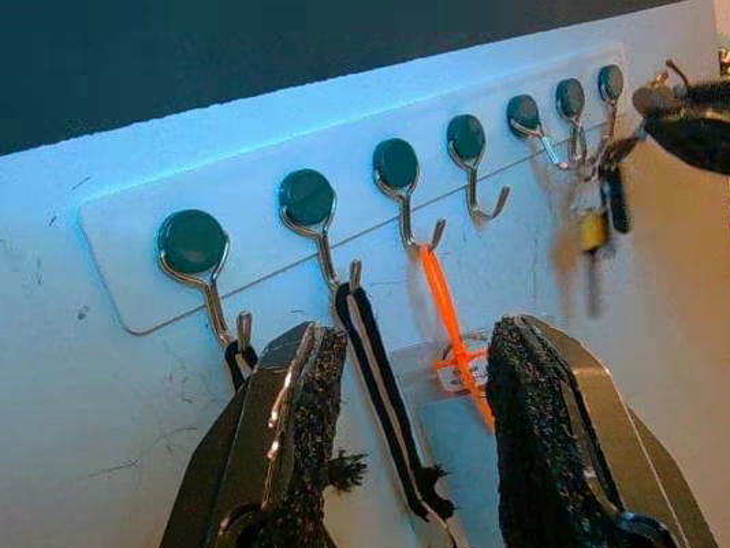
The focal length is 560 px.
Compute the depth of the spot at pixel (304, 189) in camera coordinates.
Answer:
6.4 in
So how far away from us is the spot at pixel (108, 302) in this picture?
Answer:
5.1 in
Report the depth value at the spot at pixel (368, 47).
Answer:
7.2 in
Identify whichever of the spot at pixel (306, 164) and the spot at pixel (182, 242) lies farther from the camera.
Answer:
the spot at pixel (306, 164)
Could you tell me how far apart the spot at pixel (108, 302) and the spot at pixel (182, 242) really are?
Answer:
0.9 in
